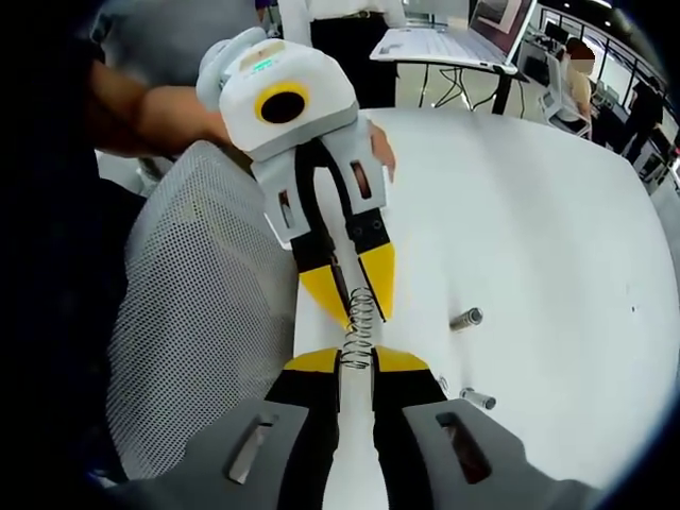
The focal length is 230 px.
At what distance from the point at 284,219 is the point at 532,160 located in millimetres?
449

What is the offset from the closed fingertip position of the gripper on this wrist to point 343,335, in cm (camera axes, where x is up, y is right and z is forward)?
(-2.8, -1.0, 9.8)

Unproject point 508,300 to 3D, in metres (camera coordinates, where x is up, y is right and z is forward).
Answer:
(-0.059, 0.184, 0.208)

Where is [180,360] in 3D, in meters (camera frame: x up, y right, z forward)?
(-0.096, -0.145, 0.134)

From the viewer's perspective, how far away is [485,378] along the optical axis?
17.5 cm

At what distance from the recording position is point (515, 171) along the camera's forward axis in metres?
0.29

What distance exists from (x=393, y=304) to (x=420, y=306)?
0.094 feet

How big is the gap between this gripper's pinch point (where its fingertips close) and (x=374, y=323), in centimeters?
10.2

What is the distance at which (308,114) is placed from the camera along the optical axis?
0.340 ft

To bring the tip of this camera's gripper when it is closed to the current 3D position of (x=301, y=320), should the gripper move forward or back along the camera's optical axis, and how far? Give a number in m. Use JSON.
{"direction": "forward", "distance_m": 0.112}

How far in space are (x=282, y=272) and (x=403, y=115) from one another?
0.38 m

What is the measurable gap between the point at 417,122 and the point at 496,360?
0.41 m

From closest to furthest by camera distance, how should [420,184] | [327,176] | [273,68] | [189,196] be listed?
[273,68] → [189,196] → [420,184] → [327,176]

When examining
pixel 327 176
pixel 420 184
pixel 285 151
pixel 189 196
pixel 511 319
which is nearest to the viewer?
pixel 285 151

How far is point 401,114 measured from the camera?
1.285ft

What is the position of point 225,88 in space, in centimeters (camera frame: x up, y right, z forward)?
(7.6, -5.8, 7.4)

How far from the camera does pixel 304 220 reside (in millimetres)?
136

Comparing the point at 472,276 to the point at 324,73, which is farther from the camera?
the point at 472,276

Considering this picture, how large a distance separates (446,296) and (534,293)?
125 millimetres

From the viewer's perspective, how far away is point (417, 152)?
0.33 meters

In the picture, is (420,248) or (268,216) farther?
(420,248)

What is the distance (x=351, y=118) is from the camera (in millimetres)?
123

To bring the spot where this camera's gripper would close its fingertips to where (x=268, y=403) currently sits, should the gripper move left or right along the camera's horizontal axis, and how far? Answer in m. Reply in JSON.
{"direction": "left", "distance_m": 0.030}

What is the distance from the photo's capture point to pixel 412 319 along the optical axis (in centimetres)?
22.0

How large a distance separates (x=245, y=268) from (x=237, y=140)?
150 mm

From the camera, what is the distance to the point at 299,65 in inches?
2.85
